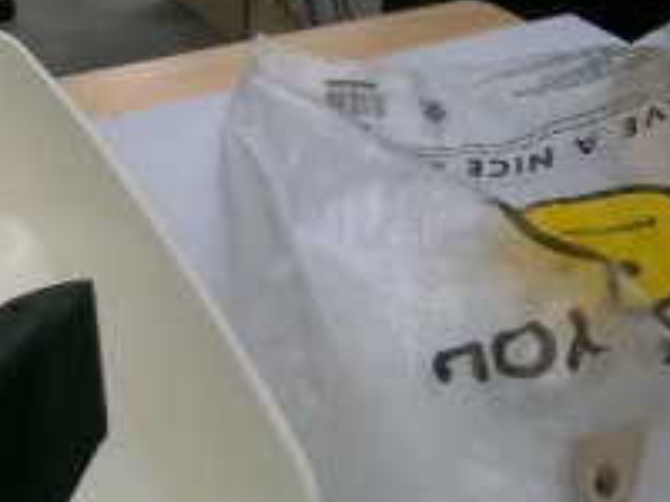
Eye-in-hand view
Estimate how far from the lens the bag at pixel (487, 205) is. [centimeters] 37.1 cm
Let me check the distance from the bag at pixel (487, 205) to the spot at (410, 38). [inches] 10.7 in
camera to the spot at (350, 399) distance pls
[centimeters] 27.7 cm
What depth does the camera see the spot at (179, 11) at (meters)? 2.013 m
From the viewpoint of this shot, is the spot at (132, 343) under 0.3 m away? yes
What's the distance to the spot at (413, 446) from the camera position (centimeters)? 26.4 cm
